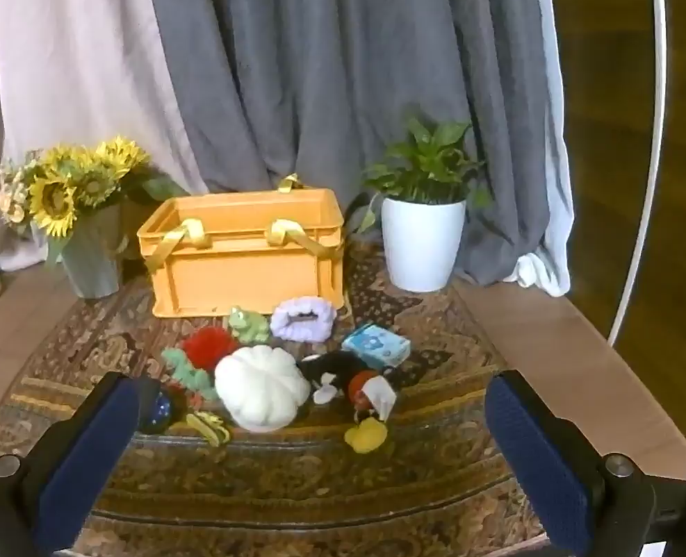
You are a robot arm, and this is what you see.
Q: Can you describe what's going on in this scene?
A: A collection of small, colorful objects, several of them soft-looking, lies on a patterned rug between two dark gripper fingers. Behind them are an open crate, a vase of flowers and a potted plant. Long curtains hang across the background.
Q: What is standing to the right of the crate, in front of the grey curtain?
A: It is a leafy green plant in a white pot.
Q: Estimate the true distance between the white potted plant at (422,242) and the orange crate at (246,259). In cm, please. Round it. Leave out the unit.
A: 27
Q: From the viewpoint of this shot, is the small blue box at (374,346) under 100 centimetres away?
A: yes
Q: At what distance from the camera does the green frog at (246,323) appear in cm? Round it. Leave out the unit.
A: 55
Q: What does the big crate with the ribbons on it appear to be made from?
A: It appears to be made of hard plastic.
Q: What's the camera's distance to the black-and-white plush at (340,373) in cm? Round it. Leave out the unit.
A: 44
